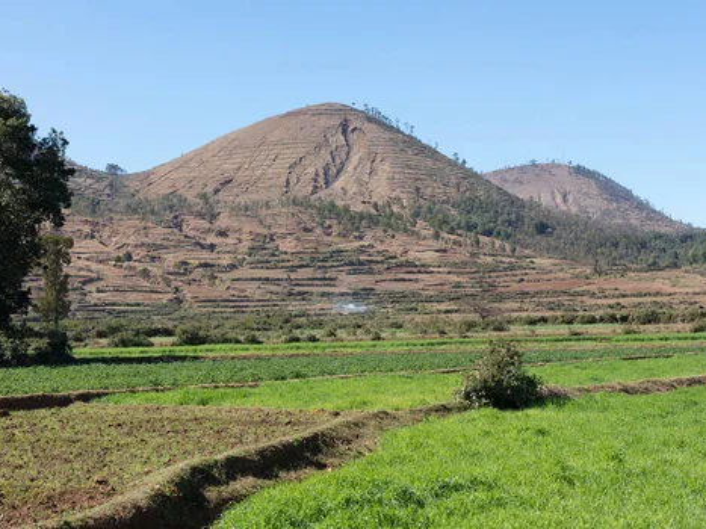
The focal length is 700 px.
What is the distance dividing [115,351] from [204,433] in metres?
42.5

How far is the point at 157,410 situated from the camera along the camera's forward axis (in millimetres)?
24381

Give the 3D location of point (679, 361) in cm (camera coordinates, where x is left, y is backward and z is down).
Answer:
(-2045, -4400, 611)

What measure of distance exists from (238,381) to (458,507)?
79.1 ft

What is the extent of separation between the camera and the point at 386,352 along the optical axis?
179ft

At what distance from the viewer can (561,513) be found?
11.2 m

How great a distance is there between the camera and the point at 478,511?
11.5 m

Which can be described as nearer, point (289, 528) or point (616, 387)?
point (289, 528)

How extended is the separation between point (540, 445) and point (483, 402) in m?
7.75

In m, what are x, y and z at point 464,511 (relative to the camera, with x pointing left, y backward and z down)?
(-1.85, -11.61, 4.08)

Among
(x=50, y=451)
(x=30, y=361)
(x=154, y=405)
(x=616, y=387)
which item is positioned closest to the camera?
(x=50, y=451)

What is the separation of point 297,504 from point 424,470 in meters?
3.18

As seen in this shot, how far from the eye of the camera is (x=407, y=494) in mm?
12567

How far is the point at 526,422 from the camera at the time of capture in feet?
68.1

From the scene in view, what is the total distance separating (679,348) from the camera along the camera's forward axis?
55.4 metres

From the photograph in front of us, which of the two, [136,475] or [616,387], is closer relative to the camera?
[136,475]

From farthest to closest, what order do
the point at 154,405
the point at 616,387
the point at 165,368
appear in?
the point at 165,368, the point at 616,387, the point at 154,405

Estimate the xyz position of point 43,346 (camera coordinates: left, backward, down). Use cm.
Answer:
(2153, -4894, 573)

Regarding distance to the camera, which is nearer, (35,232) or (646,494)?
(646,494)

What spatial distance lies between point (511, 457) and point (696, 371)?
27761 mm

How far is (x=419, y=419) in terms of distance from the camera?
75.9 feet

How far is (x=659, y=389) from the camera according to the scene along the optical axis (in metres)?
31.7

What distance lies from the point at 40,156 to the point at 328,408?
113 ft
